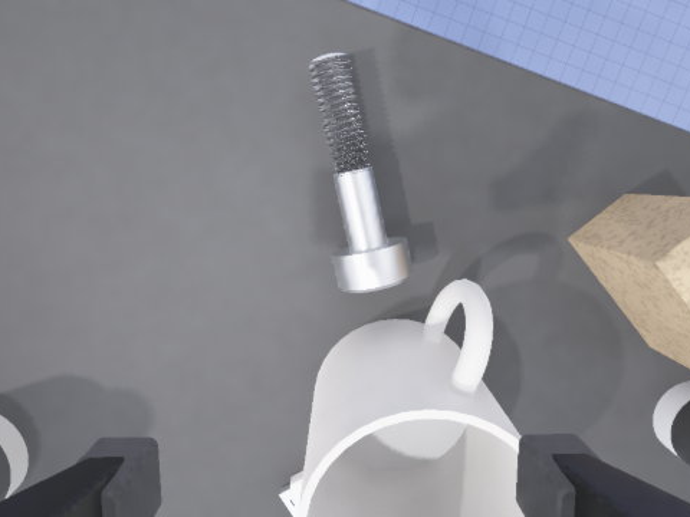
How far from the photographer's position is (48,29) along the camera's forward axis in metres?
0.244

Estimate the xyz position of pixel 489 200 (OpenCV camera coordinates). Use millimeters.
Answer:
(76, -31, 258)

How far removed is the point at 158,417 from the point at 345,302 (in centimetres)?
12.5

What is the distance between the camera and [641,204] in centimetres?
23.4

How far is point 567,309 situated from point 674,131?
106mm

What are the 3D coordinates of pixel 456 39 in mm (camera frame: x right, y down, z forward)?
(259, -509, 1141)

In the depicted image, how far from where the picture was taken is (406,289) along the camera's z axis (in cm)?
26.6

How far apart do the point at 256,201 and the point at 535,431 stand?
0.202 metres

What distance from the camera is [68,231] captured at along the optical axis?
0.260m

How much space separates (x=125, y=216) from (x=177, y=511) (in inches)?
6.87

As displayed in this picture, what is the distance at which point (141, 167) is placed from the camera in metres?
0.255

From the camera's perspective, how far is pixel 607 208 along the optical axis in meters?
0.257

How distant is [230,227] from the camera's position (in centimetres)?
26.0

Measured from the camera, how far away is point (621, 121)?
252mm

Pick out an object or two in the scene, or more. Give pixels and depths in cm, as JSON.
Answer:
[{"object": "bolt", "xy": [355, 187], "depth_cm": 22.8}, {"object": "mug", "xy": [413, 453], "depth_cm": 27.7}]
